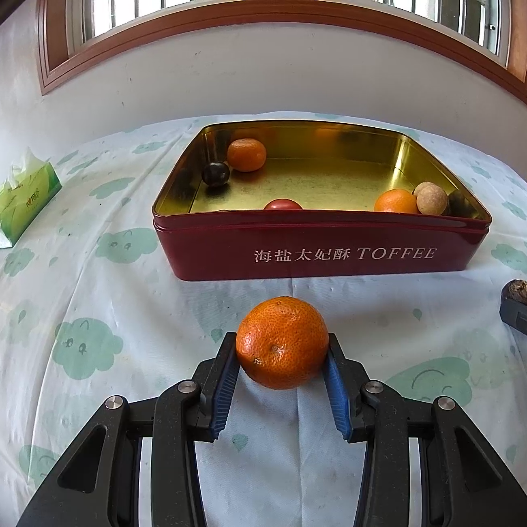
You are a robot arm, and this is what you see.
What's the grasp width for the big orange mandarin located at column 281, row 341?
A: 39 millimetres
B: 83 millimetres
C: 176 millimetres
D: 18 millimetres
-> A
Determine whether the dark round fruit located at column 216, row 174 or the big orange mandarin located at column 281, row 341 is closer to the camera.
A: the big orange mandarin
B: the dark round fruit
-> A
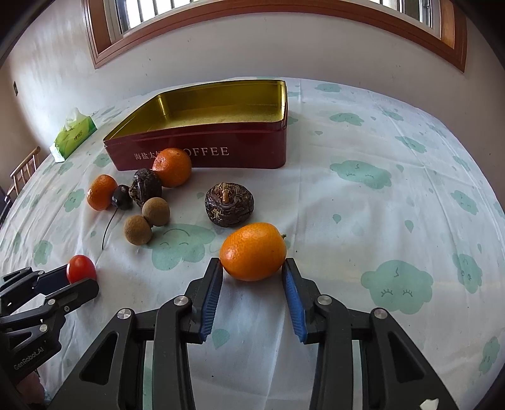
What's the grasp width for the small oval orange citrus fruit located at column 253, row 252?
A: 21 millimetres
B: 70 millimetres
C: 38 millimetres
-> C
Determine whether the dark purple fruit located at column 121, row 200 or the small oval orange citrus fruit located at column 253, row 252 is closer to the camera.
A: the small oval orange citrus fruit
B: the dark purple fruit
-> A
